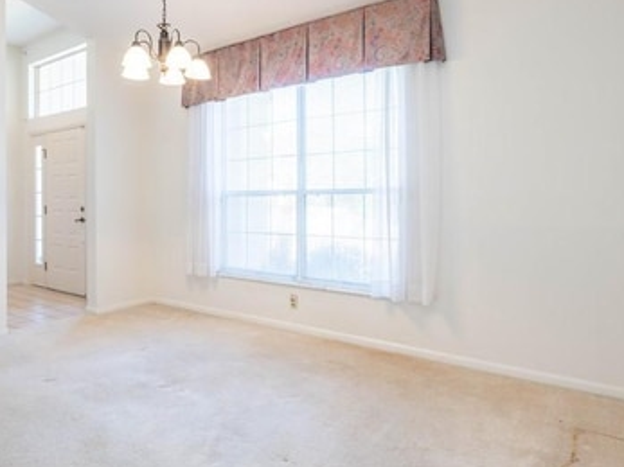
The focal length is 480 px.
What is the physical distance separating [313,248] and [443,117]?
1.47m

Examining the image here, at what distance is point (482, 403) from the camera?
2932 mm

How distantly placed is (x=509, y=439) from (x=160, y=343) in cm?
246

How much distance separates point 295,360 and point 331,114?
76.7 inches

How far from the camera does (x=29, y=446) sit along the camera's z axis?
214 cm

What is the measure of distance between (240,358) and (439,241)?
5.36ft

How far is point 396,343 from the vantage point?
3.77 meters

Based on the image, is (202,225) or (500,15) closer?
(500,15)

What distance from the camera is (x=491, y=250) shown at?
3.40 m

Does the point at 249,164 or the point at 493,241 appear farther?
the point at 249,164

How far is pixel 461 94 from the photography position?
3.42 meters

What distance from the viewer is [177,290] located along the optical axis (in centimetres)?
500

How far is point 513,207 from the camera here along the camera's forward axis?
3.32 metres

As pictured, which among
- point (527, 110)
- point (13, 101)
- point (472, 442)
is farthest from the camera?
point (13, 101)

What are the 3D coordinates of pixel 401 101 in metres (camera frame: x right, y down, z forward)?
(0.62, -0.96, 3.55)

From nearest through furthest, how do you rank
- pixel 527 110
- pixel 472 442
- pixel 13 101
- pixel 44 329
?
pixel 472 442
pixel 527 110
pixel 44 329
pixel 13 101

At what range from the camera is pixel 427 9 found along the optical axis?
3.39m

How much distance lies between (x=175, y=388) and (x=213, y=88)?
9.13ft

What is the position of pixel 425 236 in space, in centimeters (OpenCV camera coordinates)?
(75, 1, 351)

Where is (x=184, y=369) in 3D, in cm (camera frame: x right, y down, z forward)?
(-88, 91, 324)

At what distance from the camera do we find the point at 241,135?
448 cm

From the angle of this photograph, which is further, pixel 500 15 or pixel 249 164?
pixel 249 164

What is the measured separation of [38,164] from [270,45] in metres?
3.84
